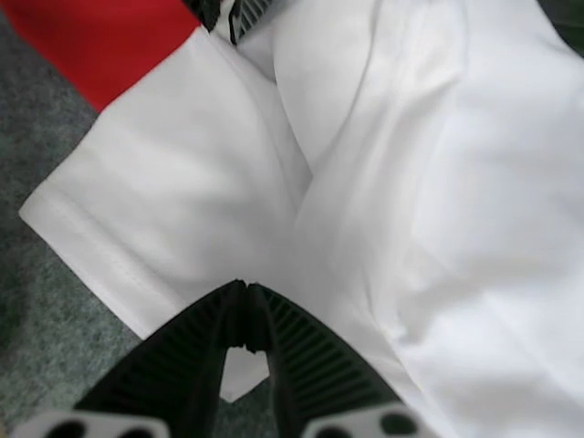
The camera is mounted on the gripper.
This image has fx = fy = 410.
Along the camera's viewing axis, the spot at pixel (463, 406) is 0.137 meters out.
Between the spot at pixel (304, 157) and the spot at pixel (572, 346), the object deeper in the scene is the spot at pixel (304, 157).
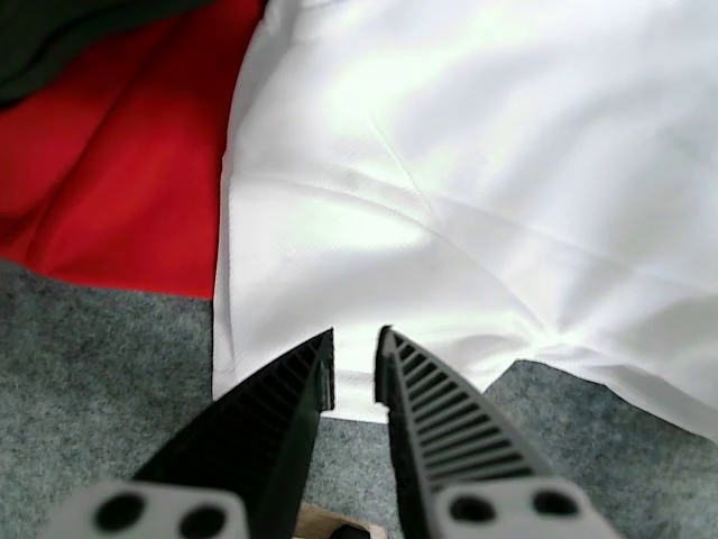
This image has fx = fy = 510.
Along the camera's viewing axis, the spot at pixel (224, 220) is 0.180 meters out.
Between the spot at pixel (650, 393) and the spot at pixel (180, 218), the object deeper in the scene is the spot at pixel (650, 393).
